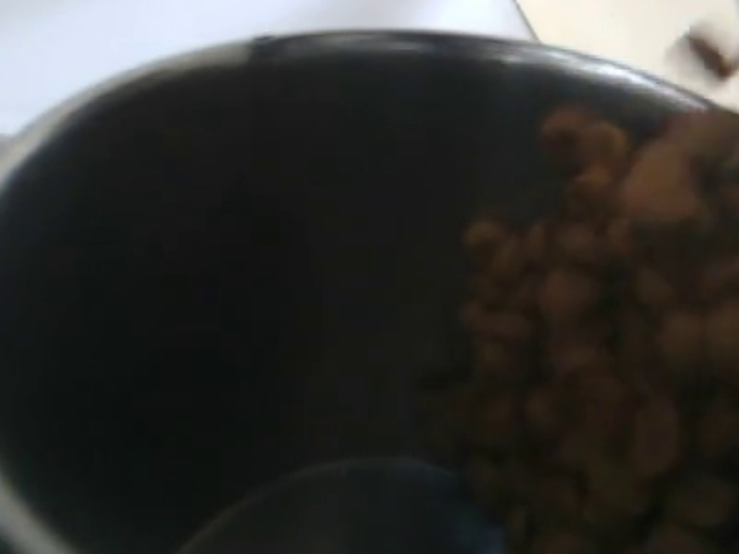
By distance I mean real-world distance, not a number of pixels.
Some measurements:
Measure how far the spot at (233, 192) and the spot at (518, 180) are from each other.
1.5 inches
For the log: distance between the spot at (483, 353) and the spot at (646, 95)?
1.6 inches
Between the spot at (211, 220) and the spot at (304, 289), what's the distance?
0.7 inches
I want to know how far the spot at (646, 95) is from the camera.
4.4 inches
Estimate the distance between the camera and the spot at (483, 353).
3.9 inches
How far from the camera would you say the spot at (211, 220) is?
4.5 inches
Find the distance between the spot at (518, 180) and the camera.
4.7 inches
